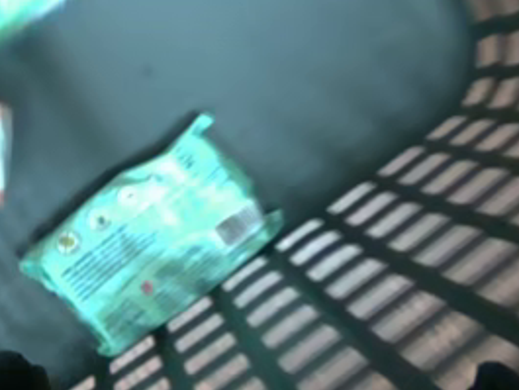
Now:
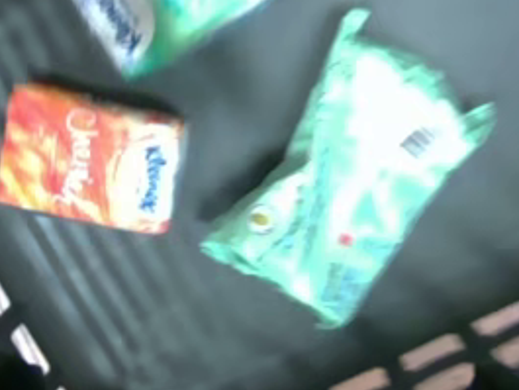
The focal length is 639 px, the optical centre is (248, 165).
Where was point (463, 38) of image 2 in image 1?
[231, 18]
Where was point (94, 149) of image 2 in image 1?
out of view
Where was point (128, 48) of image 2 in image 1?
out of view
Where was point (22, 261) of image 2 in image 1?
out of view
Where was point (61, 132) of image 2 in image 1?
out of view
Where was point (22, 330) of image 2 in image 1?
out of view
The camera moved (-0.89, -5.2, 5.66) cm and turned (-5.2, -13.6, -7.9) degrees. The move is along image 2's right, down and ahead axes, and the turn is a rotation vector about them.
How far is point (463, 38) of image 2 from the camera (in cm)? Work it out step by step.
Match in image 1: (231, 18)
Lens distortion: small
Corrected for the turn = (231, 18) rotated by (5.2, 13.6, 7.9) degrees = (412, -40)
Disparity in y = -40 − 38 = -78 px
Pixels from centre = -40 − 165 = -205 px
Depth = (focal length × move down − pixels from centre × move ahead) ÷ disparity = (639 × (-5.2) − (-205) × 5.66) ÷ (-78) = (-3322.8 − (-1160.3)) ÷ (-78) = -2162.5 ÷ (-78) = 27.7 cm
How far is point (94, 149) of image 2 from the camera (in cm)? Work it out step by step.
Match in image 1: out of view, so can't triangulate
Estimated depth ≈ 26.5 cm
